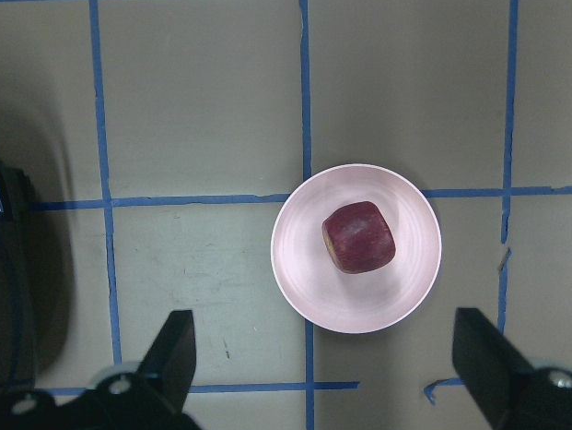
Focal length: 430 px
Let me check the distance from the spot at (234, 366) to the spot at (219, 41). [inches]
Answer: ~15.3 inches.
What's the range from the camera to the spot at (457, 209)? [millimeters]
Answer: ~513 millimeters.
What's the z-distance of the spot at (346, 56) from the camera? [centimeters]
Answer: ~49.4 centimeters.
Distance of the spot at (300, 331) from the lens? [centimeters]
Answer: ~53.1 centimeters.
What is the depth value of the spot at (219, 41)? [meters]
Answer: ~0.493 meters.
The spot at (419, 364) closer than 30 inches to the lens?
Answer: Yes.
